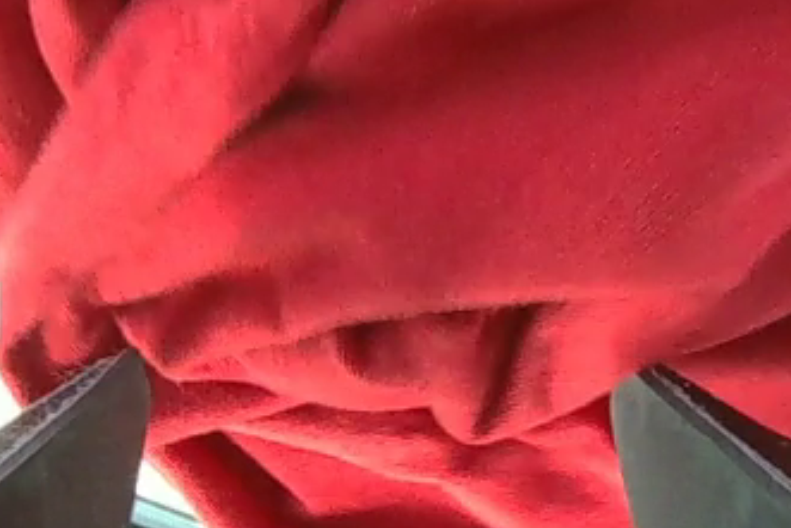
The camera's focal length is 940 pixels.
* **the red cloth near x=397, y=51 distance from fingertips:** 0.051 m
